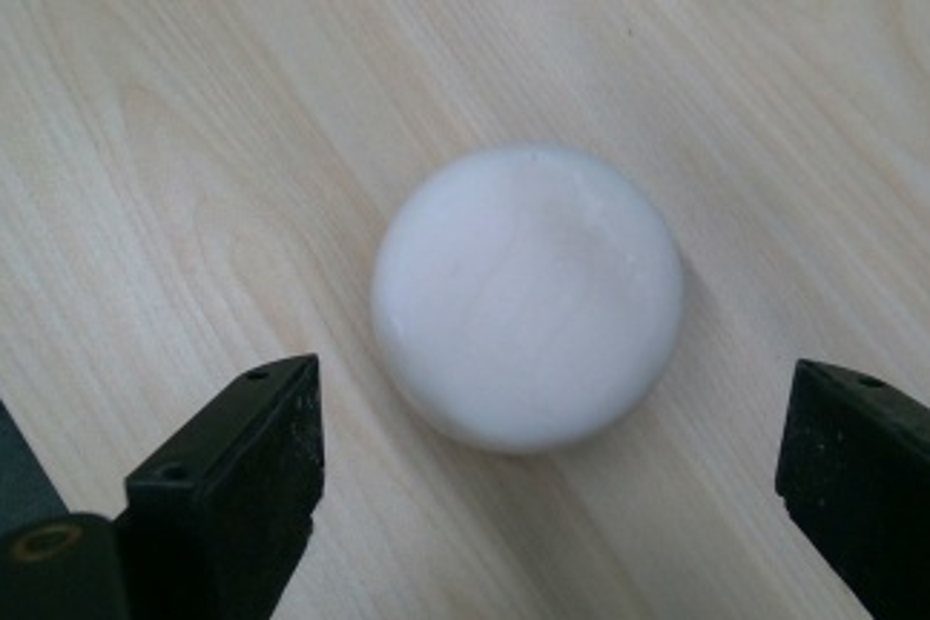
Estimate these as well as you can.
the round white soap bar span across:
2.4 inches
